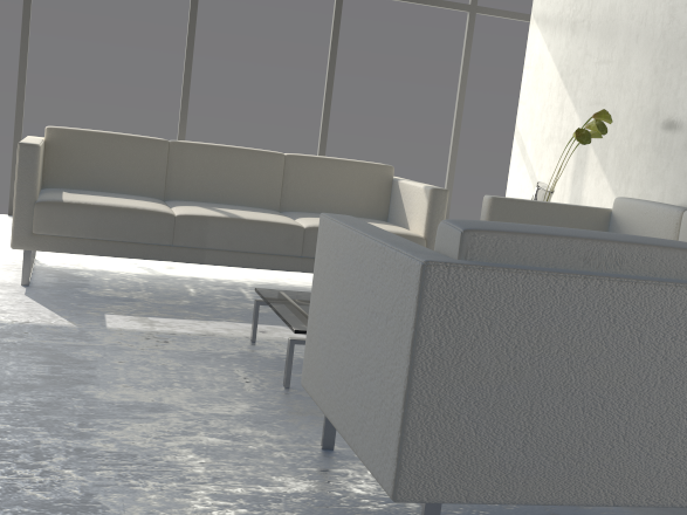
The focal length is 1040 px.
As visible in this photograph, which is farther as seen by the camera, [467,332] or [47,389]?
[47,389]

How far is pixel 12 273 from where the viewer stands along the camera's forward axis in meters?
4.63

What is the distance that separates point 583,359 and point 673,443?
0.87 ft

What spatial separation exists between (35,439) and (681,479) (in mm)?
1445

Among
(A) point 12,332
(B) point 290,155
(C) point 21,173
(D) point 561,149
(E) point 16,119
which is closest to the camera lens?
(A) point 12,332

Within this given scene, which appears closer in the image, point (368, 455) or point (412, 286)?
point (412, 286)

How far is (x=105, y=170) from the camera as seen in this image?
16.2 ft

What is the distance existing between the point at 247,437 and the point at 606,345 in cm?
109

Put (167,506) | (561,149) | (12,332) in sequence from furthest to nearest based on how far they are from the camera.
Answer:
(561,149)
(12,332)
(167,506)

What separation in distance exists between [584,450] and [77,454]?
1.15 metres

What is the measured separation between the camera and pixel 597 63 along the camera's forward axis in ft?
17.9

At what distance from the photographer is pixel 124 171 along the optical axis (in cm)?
495

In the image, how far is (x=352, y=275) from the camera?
220cm

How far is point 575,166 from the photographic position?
5595 mm

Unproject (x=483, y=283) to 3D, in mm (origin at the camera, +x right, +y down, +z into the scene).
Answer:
(246, 46, 1811)

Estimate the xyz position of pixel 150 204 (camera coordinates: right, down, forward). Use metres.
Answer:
(-0.84, -0.23, 4.57)

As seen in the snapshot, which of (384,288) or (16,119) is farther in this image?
(16,119)

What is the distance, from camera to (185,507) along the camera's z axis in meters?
2.12

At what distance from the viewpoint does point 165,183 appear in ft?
16.5

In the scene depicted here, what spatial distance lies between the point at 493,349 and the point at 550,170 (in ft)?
13.8

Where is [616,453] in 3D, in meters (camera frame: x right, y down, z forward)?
(0.51, 0.37, 1.93)

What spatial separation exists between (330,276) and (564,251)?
25.5 inches

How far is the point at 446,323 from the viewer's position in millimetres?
1804
